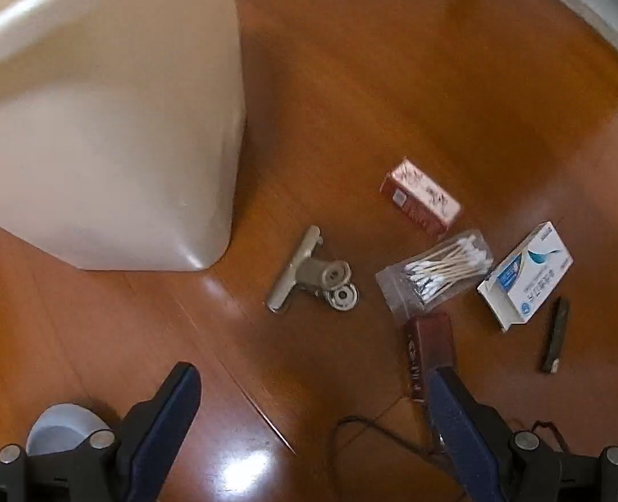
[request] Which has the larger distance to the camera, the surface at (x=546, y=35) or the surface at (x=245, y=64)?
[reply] surface at (x=546, y=35)
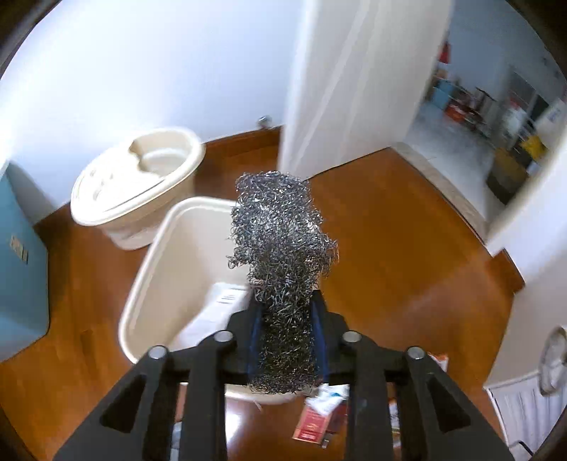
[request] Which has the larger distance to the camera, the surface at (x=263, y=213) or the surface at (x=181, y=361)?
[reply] surface at (x=263, y=213)
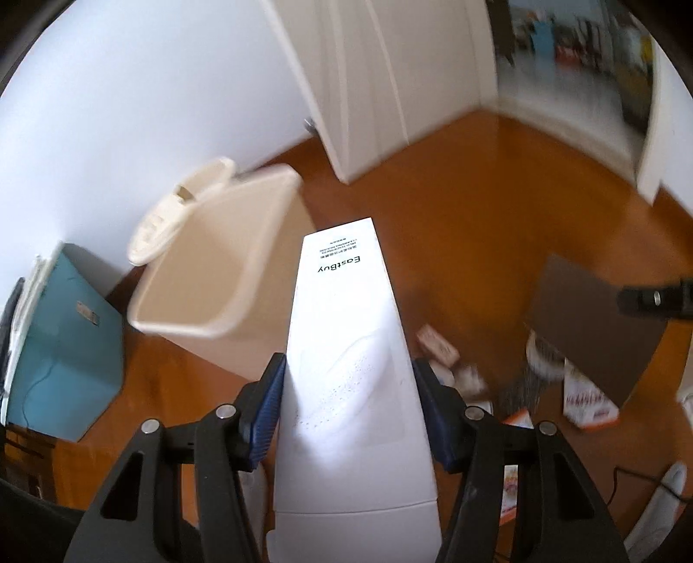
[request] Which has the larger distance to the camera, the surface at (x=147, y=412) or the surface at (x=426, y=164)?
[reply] surface at (x=426, y=164)
